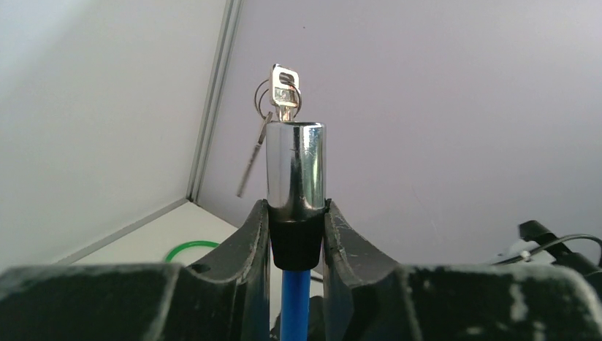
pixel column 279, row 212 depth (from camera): 0.125 metres
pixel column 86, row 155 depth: 0.588 metres
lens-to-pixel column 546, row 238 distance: 0.379 metres
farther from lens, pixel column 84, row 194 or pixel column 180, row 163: Pixel column 180, row 163
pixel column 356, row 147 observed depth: 0.771 metres
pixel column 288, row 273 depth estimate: 0.130 metres
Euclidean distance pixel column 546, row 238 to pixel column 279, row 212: 0.406 metres
